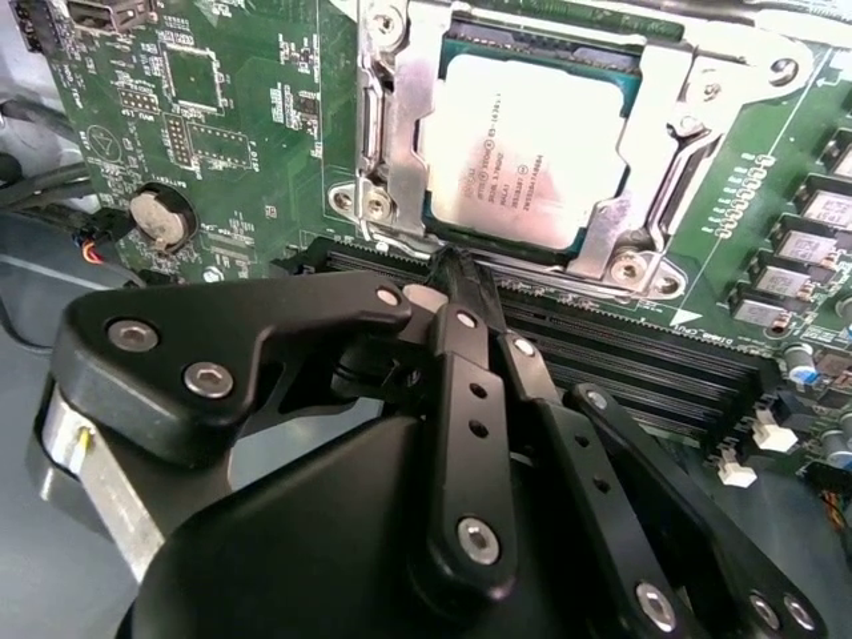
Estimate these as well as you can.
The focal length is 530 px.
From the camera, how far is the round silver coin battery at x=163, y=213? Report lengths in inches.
about 6.9in

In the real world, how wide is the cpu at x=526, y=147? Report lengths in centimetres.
about 4.8cm

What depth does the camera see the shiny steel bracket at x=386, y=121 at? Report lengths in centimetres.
about 13.1cm

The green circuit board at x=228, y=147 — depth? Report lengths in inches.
about 6.2in

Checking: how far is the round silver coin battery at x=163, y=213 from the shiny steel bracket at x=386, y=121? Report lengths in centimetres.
about 9.1cm

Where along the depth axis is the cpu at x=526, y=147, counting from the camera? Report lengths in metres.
about 0.123m

